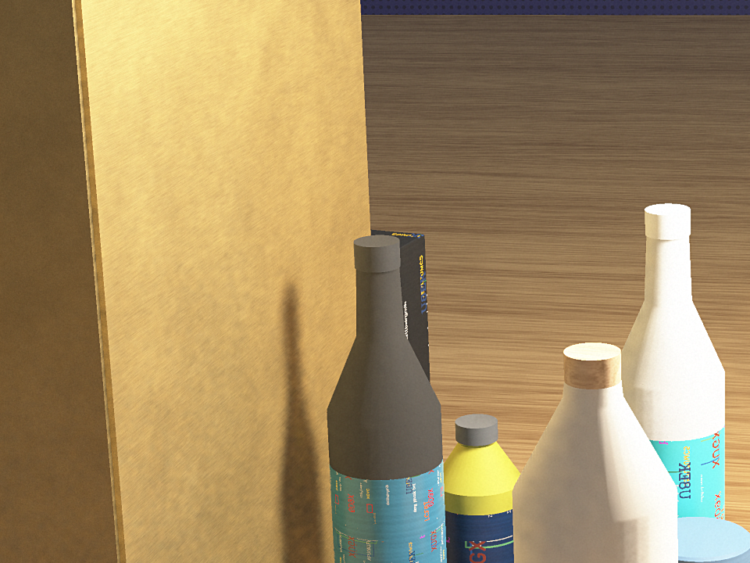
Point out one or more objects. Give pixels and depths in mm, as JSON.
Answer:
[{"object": "bottle", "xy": [479, 494], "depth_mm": 1531}]

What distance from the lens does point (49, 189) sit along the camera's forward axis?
1165 mm

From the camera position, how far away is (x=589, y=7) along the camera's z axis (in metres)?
4.052

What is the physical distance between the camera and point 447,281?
240.9cm

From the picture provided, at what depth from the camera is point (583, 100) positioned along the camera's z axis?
3.314 m

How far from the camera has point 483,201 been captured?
2745 millimetres

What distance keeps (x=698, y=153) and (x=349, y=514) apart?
5.233ft

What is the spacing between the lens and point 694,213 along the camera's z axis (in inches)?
103.99

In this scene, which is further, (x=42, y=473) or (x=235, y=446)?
(x=235, y=446)

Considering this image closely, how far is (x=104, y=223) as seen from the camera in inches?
46.13

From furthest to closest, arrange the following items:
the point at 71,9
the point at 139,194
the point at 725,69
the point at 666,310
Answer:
the point at 725,69 → the point at 666,310 → the point at 139,194 → the point at 71,9

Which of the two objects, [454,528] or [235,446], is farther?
[454,528]

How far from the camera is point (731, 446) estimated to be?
6.186 ft

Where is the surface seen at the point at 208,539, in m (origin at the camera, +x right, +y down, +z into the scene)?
(-0.101, 0.157, 1.338)

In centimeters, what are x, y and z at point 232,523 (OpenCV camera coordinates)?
(-8.9, 15.1, 137.5)

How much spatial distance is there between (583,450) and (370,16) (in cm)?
306.8

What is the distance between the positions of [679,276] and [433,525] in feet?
0.766

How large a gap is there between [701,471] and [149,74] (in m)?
0.501
